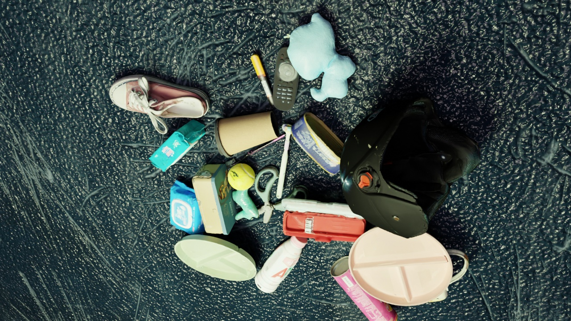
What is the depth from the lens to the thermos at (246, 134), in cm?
91.3
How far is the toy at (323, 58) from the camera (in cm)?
81.1
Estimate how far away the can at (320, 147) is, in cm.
88.6
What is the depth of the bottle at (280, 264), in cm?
107.9
